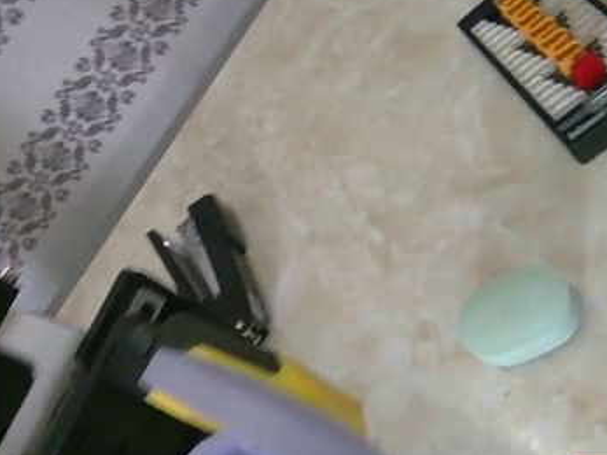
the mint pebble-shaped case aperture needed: 0.042m
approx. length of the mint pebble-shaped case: 0.061m
